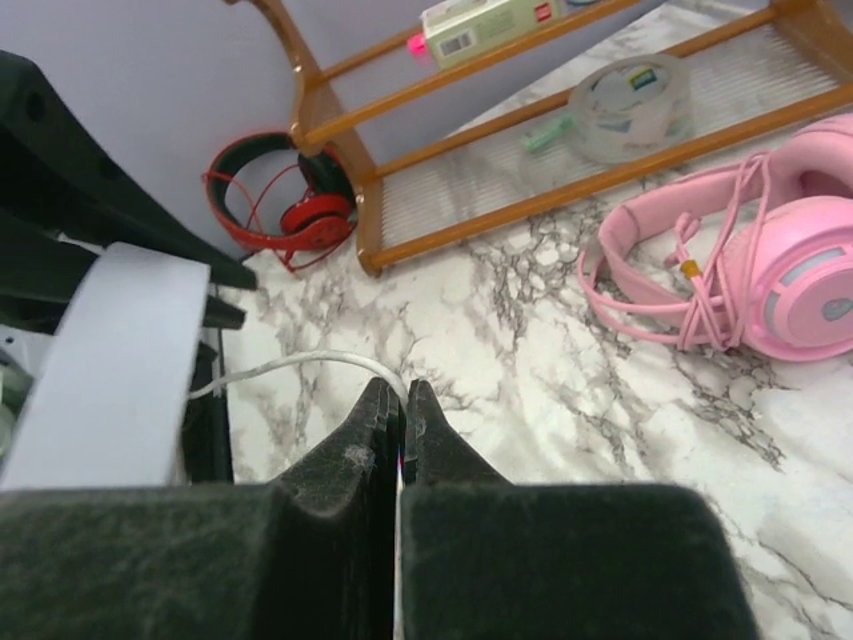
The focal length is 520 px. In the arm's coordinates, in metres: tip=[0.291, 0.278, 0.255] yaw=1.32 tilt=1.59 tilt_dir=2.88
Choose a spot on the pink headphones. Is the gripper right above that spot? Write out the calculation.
Pink headphones: pixel (775, 286)
Where the gripper would land: (567, 599)
Error right in the picture ≈ 0.160 m
Error up in the picture ≈ 0.130 m
Picture right, in the arm's axes = (cos(yaw), sin(yaw)) = (cos(1.32), sin(1.32)) = (0.248, 0.969)
Picture up, in the arm's axes = (-sin(yaw), cos(yaw)) = (-0.969, 0.248)
Move = error right · picture right + error up · picture up = 0.160 · (0.248, 0.969) + 0.130 · (-0.969, 0.248) = (-0.086, 0.187) m
New position = tip + move = (0.291, 0.278) + (-0.086, 0.187) = (0.205, 0.465) m
Length of the move = √((-0.086)² + 0.187²) = 0.206 m
Lined up (within 0.02 m)? 0.206 ≥ 0.02, so no
